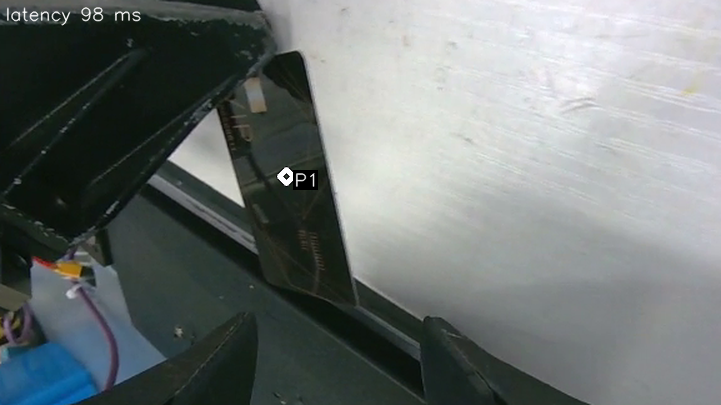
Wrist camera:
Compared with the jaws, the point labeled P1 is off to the left.
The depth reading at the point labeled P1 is 169 mm.
